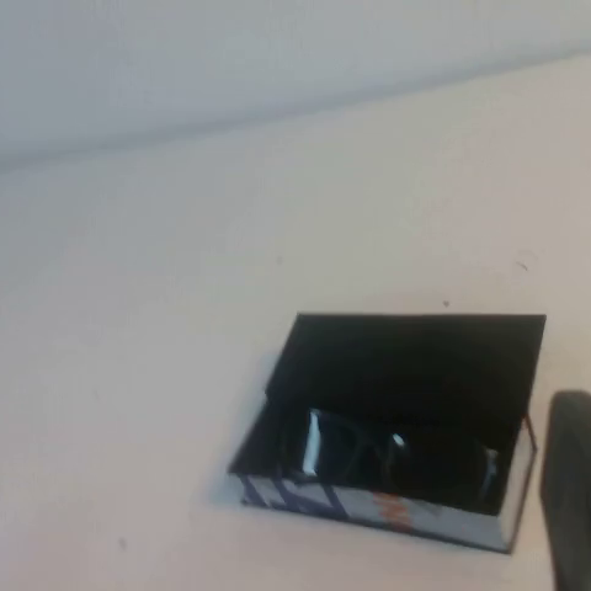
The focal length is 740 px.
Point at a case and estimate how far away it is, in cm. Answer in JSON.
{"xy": [361, 507], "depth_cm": 41.2}
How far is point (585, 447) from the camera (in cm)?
9.6
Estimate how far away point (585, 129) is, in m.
0.63
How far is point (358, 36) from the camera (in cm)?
75.1
